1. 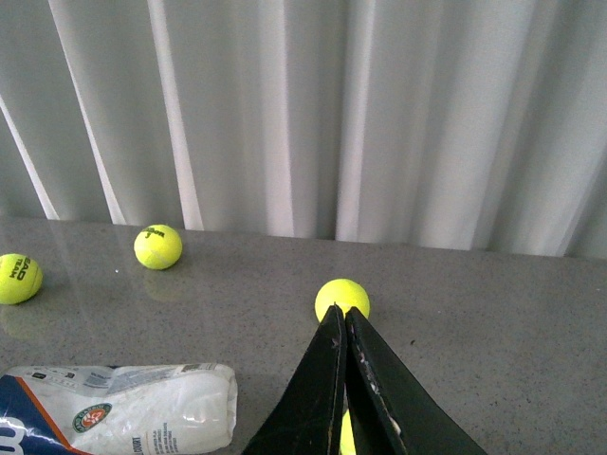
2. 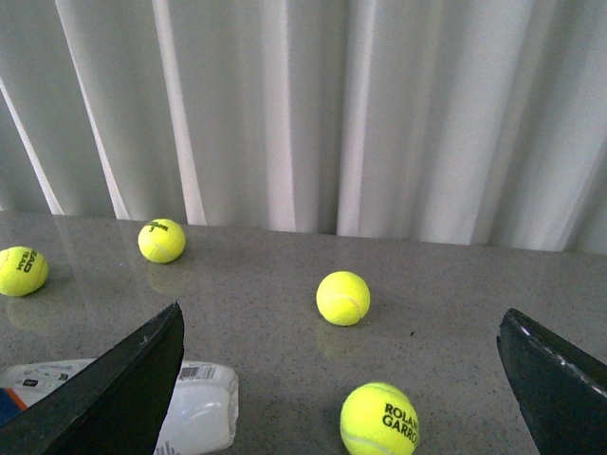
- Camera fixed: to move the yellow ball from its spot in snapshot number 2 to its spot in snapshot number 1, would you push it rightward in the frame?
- no
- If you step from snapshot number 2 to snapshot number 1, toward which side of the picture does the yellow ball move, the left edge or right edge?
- left edge
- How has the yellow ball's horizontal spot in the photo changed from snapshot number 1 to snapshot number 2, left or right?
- right
